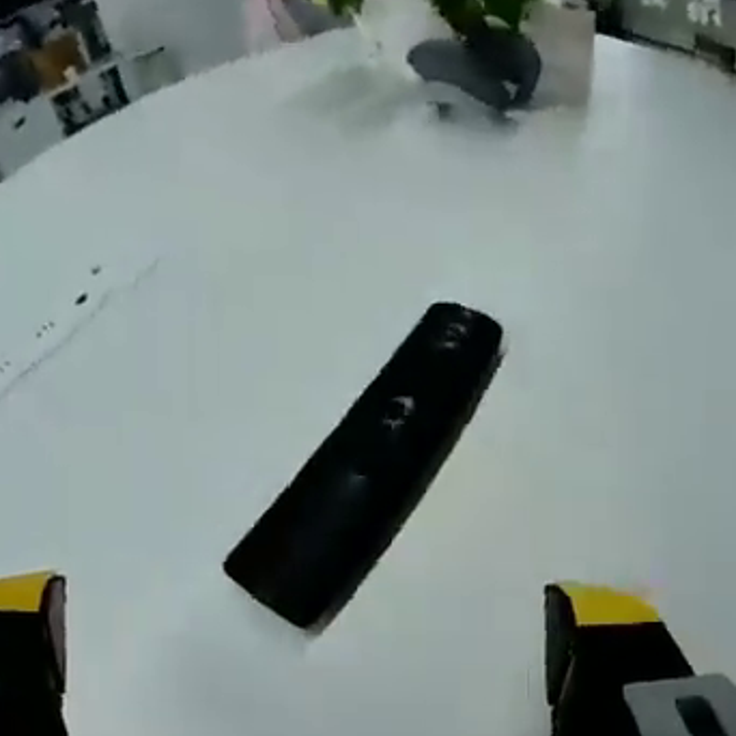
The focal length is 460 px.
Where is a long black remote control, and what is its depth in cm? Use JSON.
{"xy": [369, 461], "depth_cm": 16.7}
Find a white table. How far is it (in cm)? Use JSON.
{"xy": [678, 343], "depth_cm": 18.5}
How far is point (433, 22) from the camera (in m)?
0.42
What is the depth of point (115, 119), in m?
0.69
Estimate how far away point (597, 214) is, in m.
0.27
